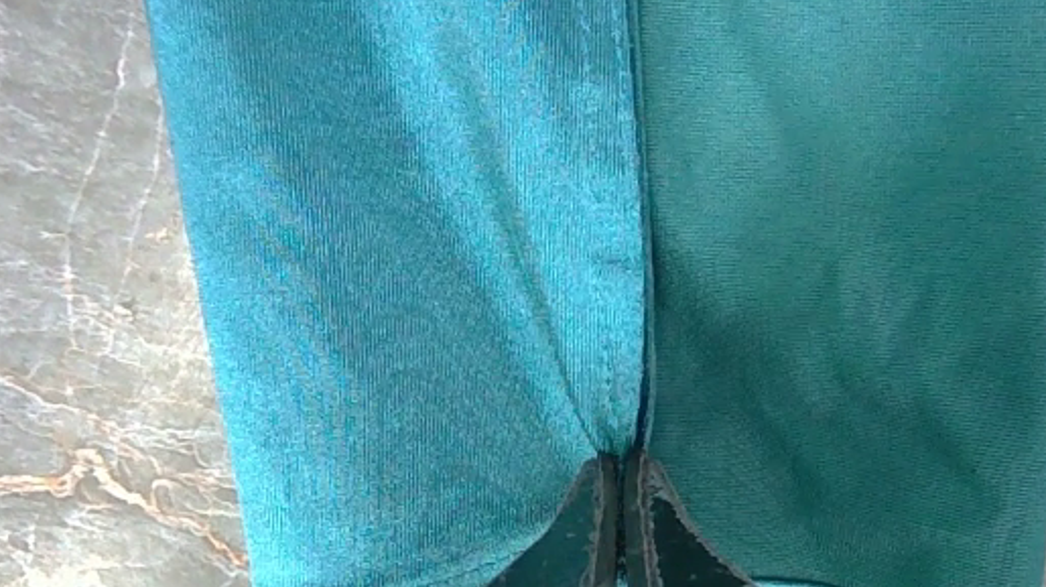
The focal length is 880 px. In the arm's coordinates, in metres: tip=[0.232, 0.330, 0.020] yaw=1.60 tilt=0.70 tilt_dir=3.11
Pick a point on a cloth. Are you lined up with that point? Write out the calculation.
Cloth: at (628, 153)
Spot straight below the gripper: (621, 458)
Offset right in the image: about 0.001 m
Offset up in the image: about 0.053 m
Image right, in the arm's axes = (cos(yaw), sin(yaw)) = (cos(1.60), sin(1.60)) = (-0.029, 1.000)
Image up, in the arm's axes = (-sin(yaw), cos(yaw)) = (-1.000, -0.029)
Move = offset right * image right + offset up * image up = 0.001 * (-0.029, 1.000) + 0.053 * (-1.000, -0.029) = (-0.053, -0.001) m
New position = tip + move = (0.232, 0.330) + (-0.053, -0.001) = (0.179, 0.329) m
Distance to move = sqrt((-0.053)^2 + (-0.001)^2) = 0.053 m
Lined up (within 0.02 m)? 0.053 >= 0.02, so no
